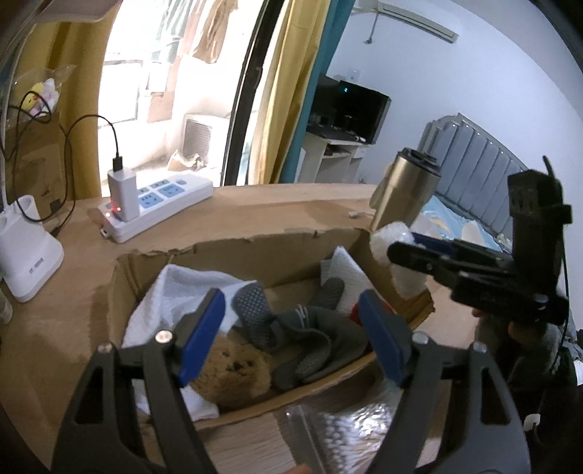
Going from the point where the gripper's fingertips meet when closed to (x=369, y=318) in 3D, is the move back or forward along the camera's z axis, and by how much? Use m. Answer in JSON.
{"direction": "back", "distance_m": 0.033}

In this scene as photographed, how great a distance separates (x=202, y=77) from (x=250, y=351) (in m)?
1.807

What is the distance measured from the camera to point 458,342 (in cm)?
22.2

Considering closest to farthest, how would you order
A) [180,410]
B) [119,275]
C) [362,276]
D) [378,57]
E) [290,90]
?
[180,410] → [119,275] → [362,276] → [290,90] → [378,57]

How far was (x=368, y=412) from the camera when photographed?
0.402ft

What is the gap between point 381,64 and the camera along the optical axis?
57.32 inches

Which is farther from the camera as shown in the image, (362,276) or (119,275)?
(362,276)

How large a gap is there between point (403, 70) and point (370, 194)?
1.809m

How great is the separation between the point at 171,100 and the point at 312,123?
1504mm

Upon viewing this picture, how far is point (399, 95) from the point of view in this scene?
60.88 inches

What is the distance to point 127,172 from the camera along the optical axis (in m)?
0.204

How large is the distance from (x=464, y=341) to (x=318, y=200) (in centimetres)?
37.5

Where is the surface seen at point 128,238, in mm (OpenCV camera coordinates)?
(-205, 4, 230)

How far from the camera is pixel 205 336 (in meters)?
0.085

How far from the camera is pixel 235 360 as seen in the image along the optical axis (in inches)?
5.07

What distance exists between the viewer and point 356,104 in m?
1.530

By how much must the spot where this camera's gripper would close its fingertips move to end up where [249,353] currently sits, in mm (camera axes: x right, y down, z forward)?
(-29, 49, 11)

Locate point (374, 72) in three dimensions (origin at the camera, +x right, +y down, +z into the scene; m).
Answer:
(0.769, -1.481, 1.517)

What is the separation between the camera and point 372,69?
4.954 feet

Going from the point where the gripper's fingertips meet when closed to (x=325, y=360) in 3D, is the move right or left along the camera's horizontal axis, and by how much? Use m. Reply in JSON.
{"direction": "right", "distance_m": 0.030}

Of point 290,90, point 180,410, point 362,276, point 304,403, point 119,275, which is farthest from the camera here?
point 290,90

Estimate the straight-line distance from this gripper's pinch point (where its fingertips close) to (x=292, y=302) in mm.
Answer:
103

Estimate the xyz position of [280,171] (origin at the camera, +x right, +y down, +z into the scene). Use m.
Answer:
(-0.048, -0.306, 1.047)

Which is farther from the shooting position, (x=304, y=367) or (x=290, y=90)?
(x=290, y=90)

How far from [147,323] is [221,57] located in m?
1.600

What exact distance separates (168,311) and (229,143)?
113.1 cm

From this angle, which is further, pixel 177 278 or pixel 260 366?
pixel 177 278
